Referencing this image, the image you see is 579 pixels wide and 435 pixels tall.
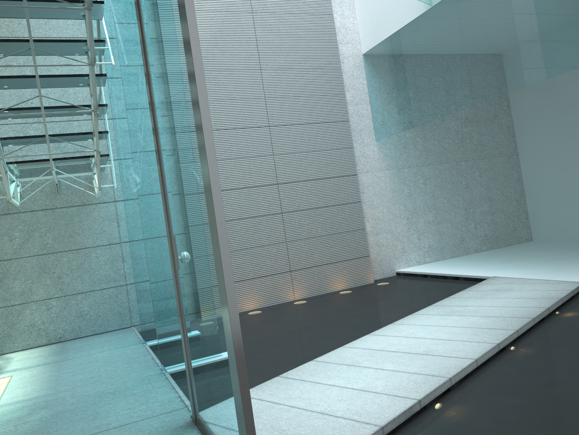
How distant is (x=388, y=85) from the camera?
5718mm

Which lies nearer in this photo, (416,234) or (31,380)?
(31,380)

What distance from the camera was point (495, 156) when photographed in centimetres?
680

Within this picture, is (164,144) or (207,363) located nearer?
(207,363)

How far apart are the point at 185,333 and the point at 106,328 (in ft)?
9.63

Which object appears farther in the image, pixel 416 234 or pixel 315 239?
pixel 416 234

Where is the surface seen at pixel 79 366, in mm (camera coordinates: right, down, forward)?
(-1465, 1160, 3495)

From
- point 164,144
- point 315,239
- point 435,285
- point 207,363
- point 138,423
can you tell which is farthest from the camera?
point 315,239

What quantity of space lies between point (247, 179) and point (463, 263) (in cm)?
269

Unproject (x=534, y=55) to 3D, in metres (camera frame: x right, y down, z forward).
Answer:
(1.93, -1.13, 3.94)

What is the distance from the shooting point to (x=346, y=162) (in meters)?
5.67

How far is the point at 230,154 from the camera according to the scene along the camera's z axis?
515 cm

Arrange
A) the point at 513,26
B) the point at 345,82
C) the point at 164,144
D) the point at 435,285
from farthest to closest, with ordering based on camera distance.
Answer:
the point at 345,82, the point at 435,285, the point at 513,26, the point at 164,144

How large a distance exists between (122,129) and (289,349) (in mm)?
1870

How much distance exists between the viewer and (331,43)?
18.8ft

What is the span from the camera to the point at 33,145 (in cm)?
460

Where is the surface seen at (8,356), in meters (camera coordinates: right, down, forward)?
(-2.39, 1.32, 4.25)

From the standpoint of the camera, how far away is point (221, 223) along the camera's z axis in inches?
56.5

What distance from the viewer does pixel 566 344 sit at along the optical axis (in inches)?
103

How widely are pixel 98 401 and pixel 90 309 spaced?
86.2 inches

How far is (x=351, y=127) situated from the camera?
5.97 meters

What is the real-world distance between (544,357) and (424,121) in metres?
3.19

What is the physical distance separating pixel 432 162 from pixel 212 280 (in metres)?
5.27
